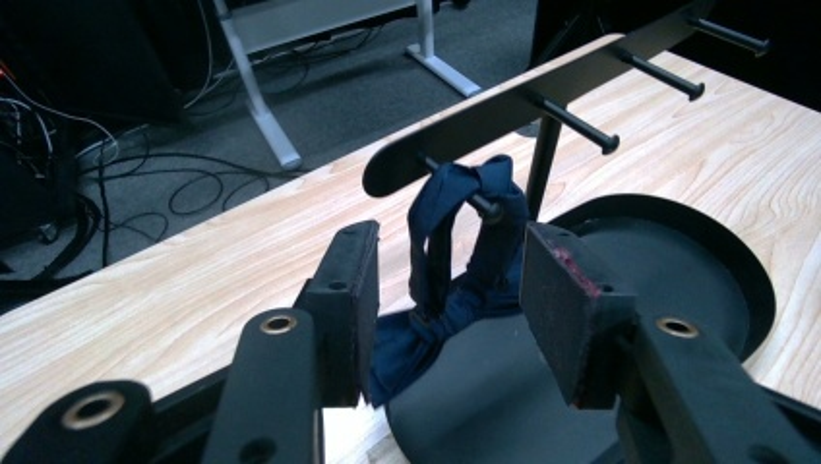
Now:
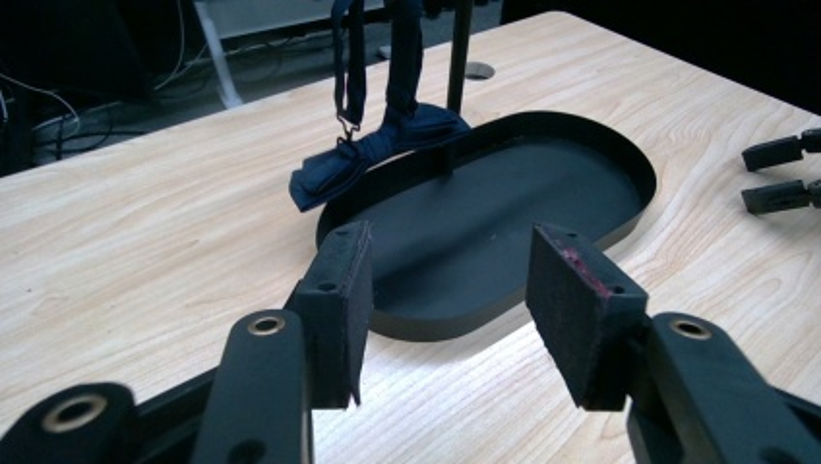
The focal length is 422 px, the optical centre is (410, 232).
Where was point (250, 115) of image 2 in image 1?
[293, 197]
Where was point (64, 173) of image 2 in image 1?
[108, 285]
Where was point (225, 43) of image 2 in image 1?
[252, 56]
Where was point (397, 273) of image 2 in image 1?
[473, 421]
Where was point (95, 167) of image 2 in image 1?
[138, 276]
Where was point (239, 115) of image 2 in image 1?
[281, 198]
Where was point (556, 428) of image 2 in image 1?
out of view
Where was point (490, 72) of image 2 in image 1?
hidden
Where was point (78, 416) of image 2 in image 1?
on the gripper
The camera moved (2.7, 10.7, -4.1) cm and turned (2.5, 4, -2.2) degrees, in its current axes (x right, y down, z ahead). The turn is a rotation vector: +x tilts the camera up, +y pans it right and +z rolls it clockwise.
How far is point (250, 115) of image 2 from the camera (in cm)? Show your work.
Same point in image 1: (293, 197)
Lens distortion: small
Corrected for the turn = (293, 197) rotated by (-2.5, -4, 2.2) degrees = (262, 210)
Parallax in y = 210 − 115 = 95 px
Pixels from centre = 210 − 232 = -22 px
Depth = (focal length × move down − pixels from centre × move ahead) / parallax = (422 × 10.7 − (-22) × (-4.1)) / 95 = (4515.4 − 90.2) / 95 = 4425.2 / 95 = 46.6 cm
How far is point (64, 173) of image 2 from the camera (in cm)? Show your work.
Same point in image 1: (108, 285)
Lens distortion: small
Corrected for the turn = (108, 285) rotated by (-2.5, -4, 2.2) degrees = (57, 294)
Parallax in y = 294 − 173 = 121 px
Pixels from centre = 294 − 232 = 62 px
Depth = (focal length × move down − pixels from centre × move ahead) / parallax = (422 × 10.7 − 62 × (-4.1)) / 121 = (4515.4 − (-254.2)) / 121 = 4769.6 / 121 = 39.4 cm
